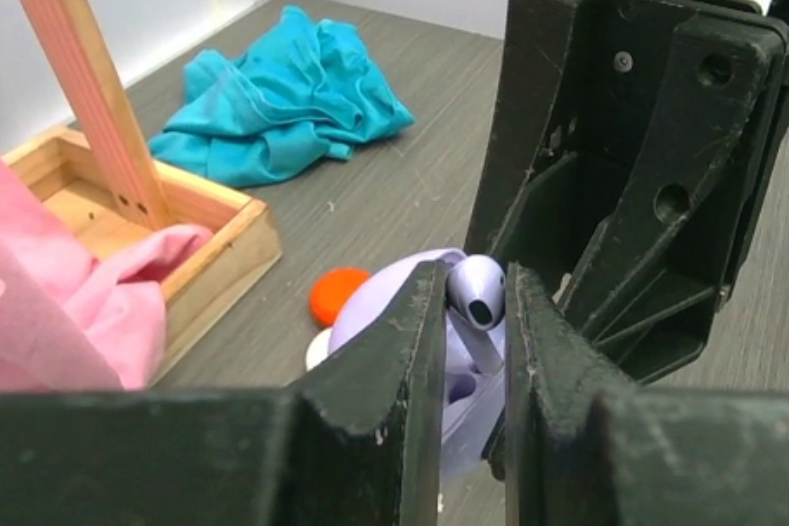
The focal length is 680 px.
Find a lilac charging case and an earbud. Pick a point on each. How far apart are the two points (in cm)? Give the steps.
Lilac charging case: pixel (473, 397), depth ≈ 16.3 cm
Earbud: pixel (476, 281), depth ≈ 13.7 cm
Difference in the image plane ≈ 3.1 cm
Depth difference = 16.3 - 13.7 = 2.6 cm
Straight-line distance = sqrt(difference in the image plane^2 + depth difference^2) = sqrt(3.1^2 + 2.6^2) = 4.0 cm
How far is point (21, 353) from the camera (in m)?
0.274
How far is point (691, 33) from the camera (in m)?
0.156
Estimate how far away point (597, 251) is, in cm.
16.9
